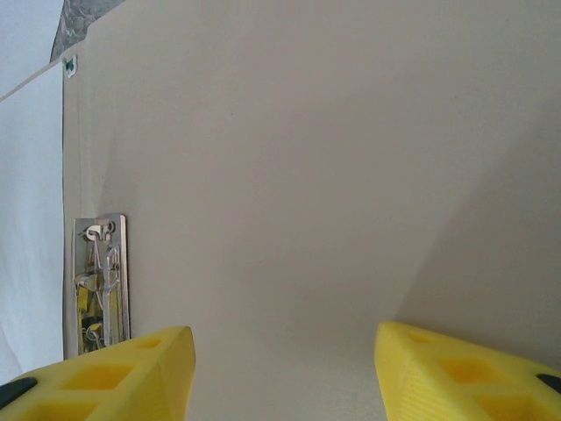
Approach-axis distance from fingertips to the thin white sheet near (31, 231), please. Answer in mm. Roughly is fine. Format: JSON
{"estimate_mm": 149}
Q: lateral offset of the thin white sheet near (31, 231) from the end effector's fingertips. Answer in mm. Roughly is fine. Format: JSON Positive means right.
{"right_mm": -183}
